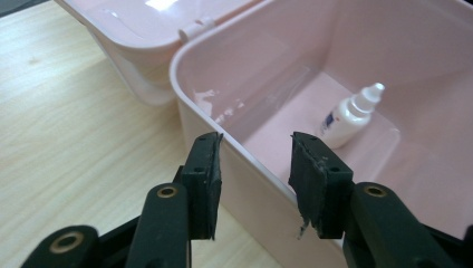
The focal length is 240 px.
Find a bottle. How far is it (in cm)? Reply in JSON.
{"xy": [348, 117], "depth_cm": 21.0}
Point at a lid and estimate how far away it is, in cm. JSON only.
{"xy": [140, 24], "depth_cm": 17.0}
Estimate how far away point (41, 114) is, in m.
0.234
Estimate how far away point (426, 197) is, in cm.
24.0
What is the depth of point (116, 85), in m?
0.260
